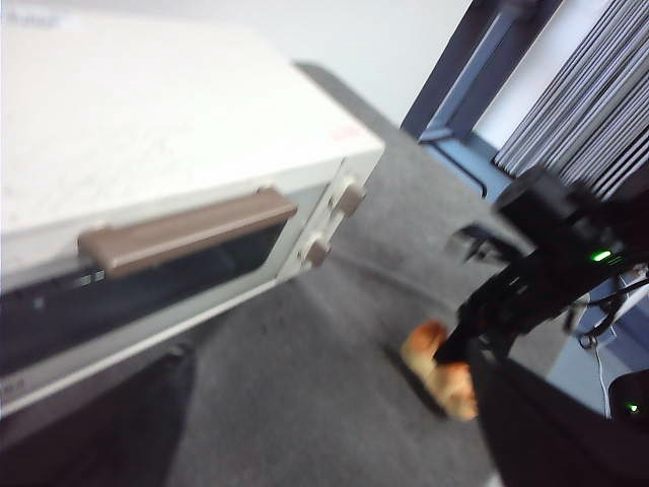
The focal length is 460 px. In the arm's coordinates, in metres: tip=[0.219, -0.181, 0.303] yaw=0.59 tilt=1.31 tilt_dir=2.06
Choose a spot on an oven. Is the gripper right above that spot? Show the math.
Oven: pixel (153, 122)
Spot straight below the gripper: below the image
Offset right in the image ≈ -0.101 m
Offset up in the image ≈ 0.199 m
Image right, in the arm's axes = (cos(yaw), sin(yaw)) = (cos(0.59), sin(0.59)) = (0.831, 0.556)
Image up, in the arm's axes = (-sin(yaw), cos(yaw)) = (-0.556, 0.831)
Move = offset right · image right + offset up · image up = -0.101 · (0.831, 0.556) + 0.199 · (-0.556, 0.831) = (-0.195, 0.109) m
New position = tip + move = (0.219, -0.181) + (-0.195, 0.109) = (0.024, -0.072) m
Distance to move = √((-0.195)² + 0.109²) = 0.223 m
Lined up (within 0.02 m)? 0.223 ≥ 0.02, so no
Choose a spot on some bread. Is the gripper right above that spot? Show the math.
Bread: pixel (441, 368)
Spot straight below the gripper: below the image
Offset right in the image ≈ 0.208 m
Offset up in the image ≈ 0.222 m
Image right, in the arm's axes = (cos(yaw), sin(yaw)) = (cos(0.59), sin(0.59)) = (0.831, 0.556)
Image up, in the arm's axes = (-sin(yaw), cos(yaw)) = (-0.556, 0.831)
Move = offset right · image right + offset up · image up = 0.208 · (0.831, 0.556) + 0.222 · (-0.556, 0.831) = (0.049, 0.300) m
New position = tip + move = (0.219, -0.181) + (0.049, 0.300) = (0.268, 0.119) m
Distance to move = √(0.049² + 0.300²) = 0.304 m
Lined up (within 0.02 m)? 0.304 ≥ 0.02, so no
